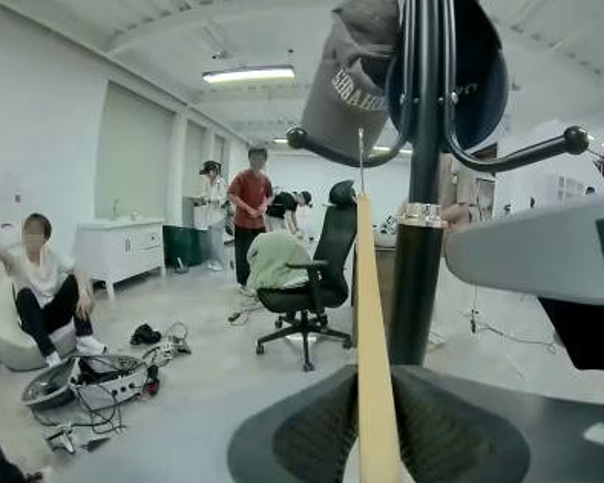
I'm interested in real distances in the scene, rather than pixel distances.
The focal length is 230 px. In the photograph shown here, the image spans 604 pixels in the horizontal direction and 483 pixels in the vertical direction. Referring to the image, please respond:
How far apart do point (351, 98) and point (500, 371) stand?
5.923ft

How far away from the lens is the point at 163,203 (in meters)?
4.02

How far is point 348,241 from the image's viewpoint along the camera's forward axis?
4.887ft

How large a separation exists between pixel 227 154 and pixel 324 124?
5.64 m

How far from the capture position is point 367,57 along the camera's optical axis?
0.22 metres

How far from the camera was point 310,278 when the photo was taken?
4.521 ft

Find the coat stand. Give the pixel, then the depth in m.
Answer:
(422, 278), 0.212 m

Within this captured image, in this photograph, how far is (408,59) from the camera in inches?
7.71

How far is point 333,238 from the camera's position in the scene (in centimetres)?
167.4

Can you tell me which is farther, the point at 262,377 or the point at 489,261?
the point at 262,377

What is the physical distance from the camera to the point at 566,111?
68.35 inches

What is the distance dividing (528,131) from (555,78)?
135.6cm

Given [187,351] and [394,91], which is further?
[187,351]

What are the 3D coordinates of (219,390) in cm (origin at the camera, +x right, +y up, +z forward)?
(-51.9, -84.1, 123.0)

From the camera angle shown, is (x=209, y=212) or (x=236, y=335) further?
(x=209, y=212)

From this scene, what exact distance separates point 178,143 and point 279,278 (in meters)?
3.75

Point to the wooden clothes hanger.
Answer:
(365, 295)

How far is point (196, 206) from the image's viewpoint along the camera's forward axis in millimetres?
4321

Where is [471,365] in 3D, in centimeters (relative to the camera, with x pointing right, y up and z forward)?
(111.1, -86.8, 116.4)
